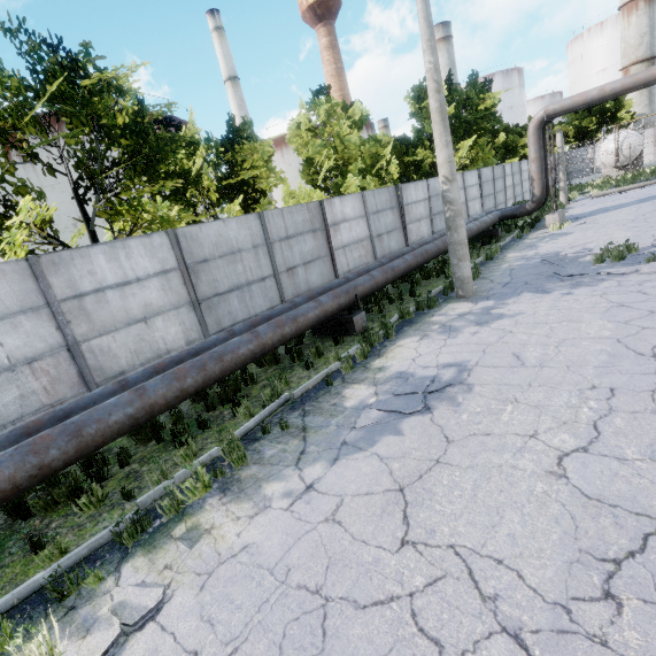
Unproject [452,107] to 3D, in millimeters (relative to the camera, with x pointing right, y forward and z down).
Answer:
(7410, 22480, -13214)

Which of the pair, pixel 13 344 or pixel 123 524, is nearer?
pixel 123 524

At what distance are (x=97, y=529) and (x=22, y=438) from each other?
5.86 feet

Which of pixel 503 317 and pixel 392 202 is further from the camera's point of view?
pixel 392 202

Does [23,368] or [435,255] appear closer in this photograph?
[23,368]

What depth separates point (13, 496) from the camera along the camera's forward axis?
4.35 metres

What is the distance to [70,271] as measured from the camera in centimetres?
732

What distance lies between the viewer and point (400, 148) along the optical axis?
2187 cm

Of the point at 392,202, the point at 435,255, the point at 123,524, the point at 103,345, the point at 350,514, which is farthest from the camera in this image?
the point at 392,202

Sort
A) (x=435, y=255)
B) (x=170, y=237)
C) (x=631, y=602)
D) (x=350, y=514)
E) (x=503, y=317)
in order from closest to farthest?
(x=631, y=602), (x=350, y=514), (x=503, y=317), (x=170, y=237), (x=435, y=255)

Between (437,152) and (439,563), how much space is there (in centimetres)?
930

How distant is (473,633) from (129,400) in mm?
4995

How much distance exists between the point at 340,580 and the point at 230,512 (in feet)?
5.65

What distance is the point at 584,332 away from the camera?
21.9ft

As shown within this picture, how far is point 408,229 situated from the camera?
17822 millimetres

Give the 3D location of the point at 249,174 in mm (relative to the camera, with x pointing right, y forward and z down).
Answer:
(-2968, 13900, -5813)

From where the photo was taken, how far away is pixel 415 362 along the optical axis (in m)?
7.18

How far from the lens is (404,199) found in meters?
17.4

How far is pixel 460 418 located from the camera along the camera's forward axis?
5.08 meters

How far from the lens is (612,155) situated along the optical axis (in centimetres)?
3606

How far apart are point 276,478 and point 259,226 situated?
7.96 meters

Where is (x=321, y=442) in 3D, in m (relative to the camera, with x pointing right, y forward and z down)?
(-0.11, 5.32, 1.67)

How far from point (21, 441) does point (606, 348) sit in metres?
8.90
